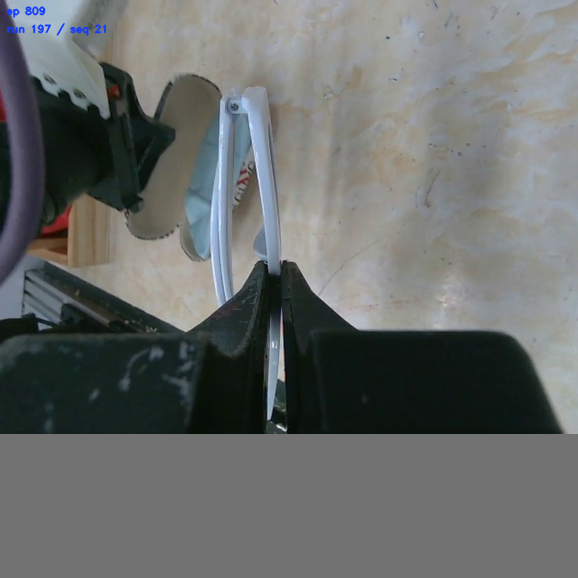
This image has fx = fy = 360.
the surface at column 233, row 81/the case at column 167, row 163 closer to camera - The case at column 167, row 163.
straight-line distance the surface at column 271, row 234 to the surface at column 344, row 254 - 179 mm.
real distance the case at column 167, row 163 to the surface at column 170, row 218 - 56 mm.
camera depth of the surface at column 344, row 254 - 295 mm.
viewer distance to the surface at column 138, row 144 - 271 mm.
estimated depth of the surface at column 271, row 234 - 126 mm.
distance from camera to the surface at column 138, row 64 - 489 mm.
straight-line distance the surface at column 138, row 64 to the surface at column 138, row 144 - 285 mm.
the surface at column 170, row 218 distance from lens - 337 mm.
